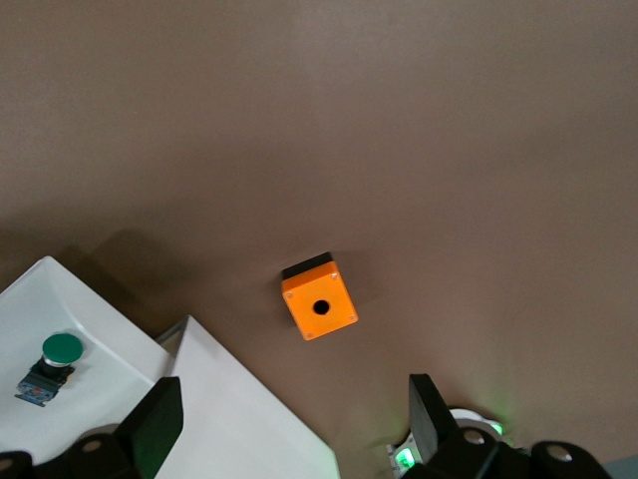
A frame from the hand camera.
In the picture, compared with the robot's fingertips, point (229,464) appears lower.
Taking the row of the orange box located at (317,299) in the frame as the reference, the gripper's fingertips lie below it.
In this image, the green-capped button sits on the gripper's left.
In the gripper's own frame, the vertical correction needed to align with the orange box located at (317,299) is 2 inches down.
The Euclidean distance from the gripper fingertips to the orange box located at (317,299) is 12 inches.
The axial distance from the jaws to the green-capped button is 11 inches.
